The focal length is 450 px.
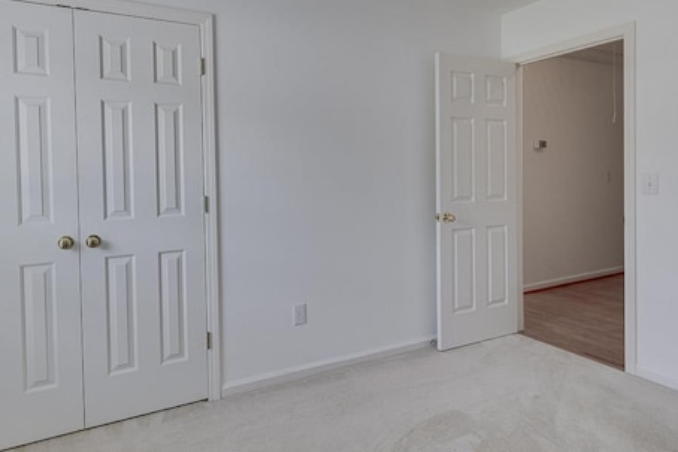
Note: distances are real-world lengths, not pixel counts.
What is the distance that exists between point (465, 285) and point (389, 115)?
4.19 feet

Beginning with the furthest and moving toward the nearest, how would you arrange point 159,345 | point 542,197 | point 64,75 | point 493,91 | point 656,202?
point 542,197 > point 493,91 > point 656,202 > point 159,345 > point 64,75

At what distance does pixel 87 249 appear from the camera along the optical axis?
2039mm

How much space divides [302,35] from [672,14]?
2.00 meters

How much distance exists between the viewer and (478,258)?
3.31 m

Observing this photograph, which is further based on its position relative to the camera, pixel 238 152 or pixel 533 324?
pixel 533 324

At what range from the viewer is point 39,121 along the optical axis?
187 cm

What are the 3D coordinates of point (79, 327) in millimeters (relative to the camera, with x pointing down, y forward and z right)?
(479, 2054, -1225)

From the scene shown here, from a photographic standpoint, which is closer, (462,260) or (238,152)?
(238,152)

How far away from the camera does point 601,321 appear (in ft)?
12.9

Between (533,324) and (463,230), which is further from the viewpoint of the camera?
(533,324)

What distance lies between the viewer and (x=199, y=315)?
7.79 ft

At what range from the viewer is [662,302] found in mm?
2777

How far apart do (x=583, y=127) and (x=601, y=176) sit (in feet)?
2.06

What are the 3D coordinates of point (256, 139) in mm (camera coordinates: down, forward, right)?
(-486, 2470, -469)

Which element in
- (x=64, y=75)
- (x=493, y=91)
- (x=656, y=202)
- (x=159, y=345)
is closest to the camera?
(x=64, y=75)

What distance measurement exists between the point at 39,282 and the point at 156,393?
0.80 metres

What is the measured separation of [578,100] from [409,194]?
303cm

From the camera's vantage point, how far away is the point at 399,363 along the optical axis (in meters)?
2.98

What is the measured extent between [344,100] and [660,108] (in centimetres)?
175

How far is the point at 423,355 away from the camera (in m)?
3.11

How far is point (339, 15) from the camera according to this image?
107 inches

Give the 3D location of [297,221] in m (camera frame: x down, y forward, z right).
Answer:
(-0.03, 2.67, -0.25)
